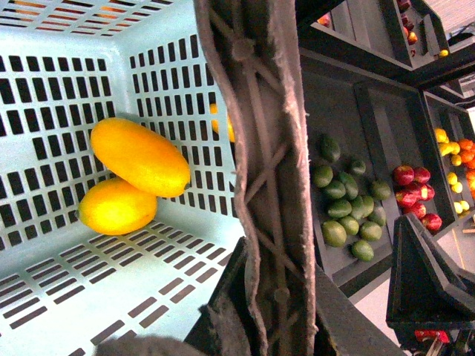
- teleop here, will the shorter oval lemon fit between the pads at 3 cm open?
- no
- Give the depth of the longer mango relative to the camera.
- The camera is 28.0 cm from the longer mango.
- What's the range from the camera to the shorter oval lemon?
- Depth: 28.6 cm.
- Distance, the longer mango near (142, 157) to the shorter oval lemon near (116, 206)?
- Roughly 5.4 cm.
